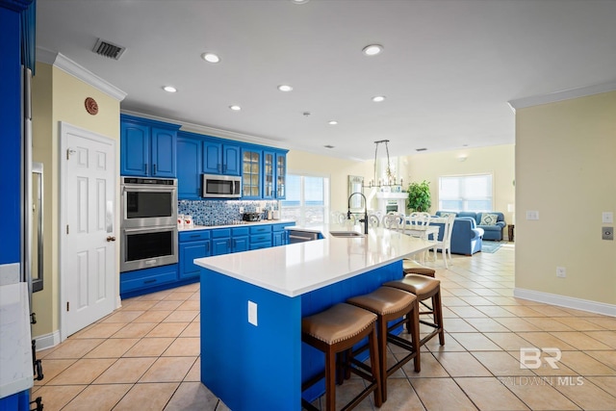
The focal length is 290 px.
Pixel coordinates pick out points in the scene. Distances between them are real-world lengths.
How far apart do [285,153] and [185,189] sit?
89.0 inches

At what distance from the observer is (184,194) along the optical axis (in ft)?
14.5

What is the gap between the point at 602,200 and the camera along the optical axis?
3.19 metres

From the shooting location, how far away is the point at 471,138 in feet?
18.0

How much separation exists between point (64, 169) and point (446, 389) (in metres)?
3.55

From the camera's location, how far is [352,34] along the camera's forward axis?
211 centimetres

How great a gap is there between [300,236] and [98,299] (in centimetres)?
256

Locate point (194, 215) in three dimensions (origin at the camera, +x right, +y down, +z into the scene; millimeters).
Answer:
(-1885, 160, 4824)

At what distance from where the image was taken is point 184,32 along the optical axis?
209 centimetres

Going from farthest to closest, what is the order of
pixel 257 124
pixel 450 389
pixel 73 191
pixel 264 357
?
pixel 257 124
pixel 73 191
pixel 450 389
pixel 264 357

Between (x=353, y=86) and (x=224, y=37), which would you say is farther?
(x=353, y=86)

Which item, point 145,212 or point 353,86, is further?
point 145,212

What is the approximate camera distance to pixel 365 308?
6.00 ft

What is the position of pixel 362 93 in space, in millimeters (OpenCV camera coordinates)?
(621, -1275, 3307)

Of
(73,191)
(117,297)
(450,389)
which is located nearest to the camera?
(450,389)

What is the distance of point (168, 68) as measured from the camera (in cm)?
268

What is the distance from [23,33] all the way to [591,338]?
4.65 m

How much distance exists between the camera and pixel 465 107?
3768mm

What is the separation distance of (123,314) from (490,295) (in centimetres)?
447

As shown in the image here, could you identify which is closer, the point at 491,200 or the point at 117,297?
the point at 117,297

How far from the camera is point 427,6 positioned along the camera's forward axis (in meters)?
1.80

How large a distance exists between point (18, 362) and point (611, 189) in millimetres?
4721

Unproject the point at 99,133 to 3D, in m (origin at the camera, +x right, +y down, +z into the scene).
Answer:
(-2.17, -0.75, 3.02)
